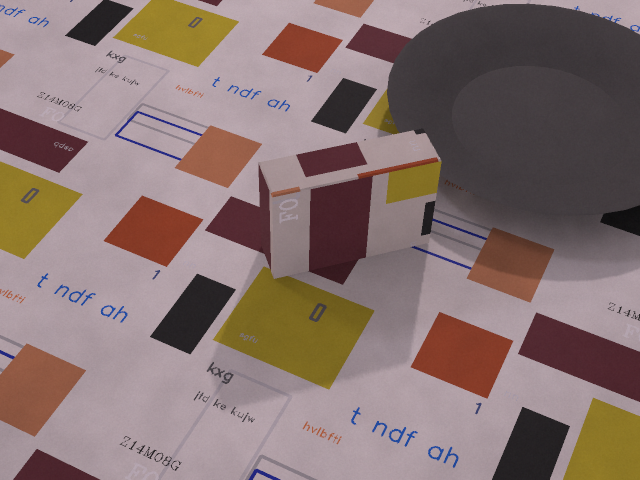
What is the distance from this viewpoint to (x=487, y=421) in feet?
1.57

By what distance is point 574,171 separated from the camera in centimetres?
58.7

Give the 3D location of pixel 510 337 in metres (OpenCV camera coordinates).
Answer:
(0.096, 0.049, 0.513)

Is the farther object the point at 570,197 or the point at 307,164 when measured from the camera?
the point at 570,197

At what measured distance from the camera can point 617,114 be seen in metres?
0.62

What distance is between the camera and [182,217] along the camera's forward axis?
1.844 feet

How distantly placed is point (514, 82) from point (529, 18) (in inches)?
2.00

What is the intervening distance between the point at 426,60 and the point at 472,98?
0.04 meters

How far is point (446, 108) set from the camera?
618mm

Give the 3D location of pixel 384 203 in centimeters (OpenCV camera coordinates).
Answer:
(3.3, -1.9, 51.6)

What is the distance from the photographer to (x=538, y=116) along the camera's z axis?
61.7 cm

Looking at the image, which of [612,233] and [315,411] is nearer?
[315,411]

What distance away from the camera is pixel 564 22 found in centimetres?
65.6

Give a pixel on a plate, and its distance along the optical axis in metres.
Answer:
[527,106], 0.623 metres

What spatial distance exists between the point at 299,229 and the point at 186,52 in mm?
202

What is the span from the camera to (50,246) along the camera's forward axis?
546 mm

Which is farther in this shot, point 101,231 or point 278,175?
point 101,231

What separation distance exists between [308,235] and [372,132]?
0.12m
